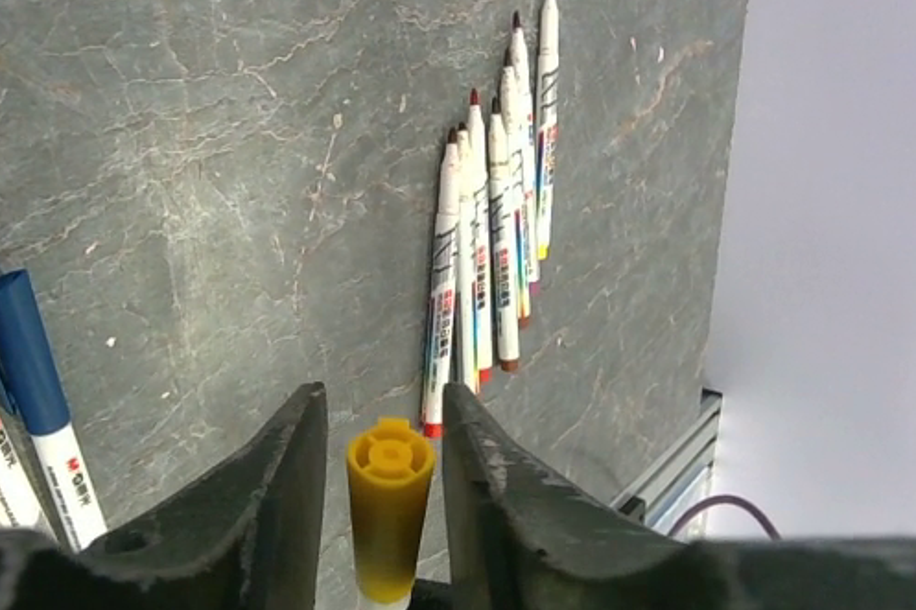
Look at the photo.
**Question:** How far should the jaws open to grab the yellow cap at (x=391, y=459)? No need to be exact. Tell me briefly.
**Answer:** Close to 11 mm.

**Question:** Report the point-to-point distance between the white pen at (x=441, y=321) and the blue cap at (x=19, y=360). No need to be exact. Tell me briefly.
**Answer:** ~178 mm

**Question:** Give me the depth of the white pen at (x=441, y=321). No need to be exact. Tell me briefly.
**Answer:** That's 312 mm.

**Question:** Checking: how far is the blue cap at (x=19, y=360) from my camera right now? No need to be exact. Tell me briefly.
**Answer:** 172 mm or so.

